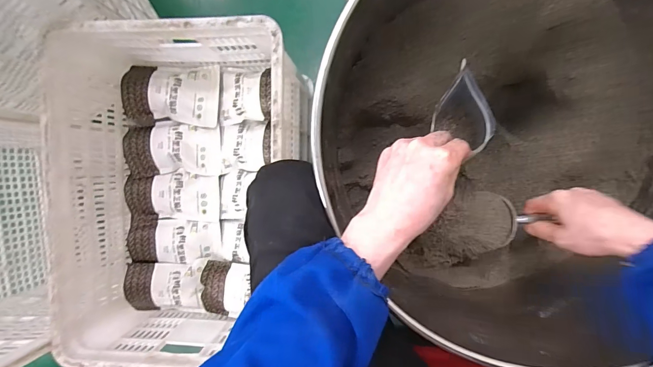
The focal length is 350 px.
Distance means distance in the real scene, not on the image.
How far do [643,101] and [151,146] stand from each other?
0.917 meters

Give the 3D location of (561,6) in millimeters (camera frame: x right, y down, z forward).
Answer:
(346, -261, 509)

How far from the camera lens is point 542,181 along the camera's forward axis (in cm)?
59.9

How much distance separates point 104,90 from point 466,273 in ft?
2.698

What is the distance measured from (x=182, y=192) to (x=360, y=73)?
1.635ft

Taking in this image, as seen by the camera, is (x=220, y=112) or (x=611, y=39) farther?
(x=220, y=112)

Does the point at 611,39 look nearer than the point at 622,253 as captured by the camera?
No

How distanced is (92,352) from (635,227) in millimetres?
873

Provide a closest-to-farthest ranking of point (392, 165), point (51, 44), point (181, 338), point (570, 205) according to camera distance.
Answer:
point (392, 165) → point (570, 205) → point (51, 44) → point (181, 338)

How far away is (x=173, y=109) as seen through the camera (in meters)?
0.775

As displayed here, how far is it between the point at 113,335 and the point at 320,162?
71.4 cm

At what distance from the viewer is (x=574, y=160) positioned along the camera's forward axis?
57.3cm

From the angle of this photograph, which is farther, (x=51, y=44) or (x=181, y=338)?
(x=181, y=338)

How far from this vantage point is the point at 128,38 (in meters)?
0.649

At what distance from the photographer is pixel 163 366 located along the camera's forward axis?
0.623m

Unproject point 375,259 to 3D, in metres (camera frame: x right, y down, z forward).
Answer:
(0.045, 0.070, 0.317)

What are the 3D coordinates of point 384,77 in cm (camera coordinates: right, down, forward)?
(9.1, -16.5, 54.3)

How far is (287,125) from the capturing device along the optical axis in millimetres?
608

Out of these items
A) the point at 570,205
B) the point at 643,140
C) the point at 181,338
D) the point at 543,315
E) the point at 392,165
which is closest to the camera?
the point at 392,165

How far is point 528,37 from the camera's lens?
540 millimetres

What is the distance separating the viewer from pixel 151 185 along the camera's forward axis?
797 millimetres

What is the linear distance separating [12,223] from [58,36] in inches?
23.29

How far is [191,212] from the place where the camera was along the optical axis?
2.615 ft
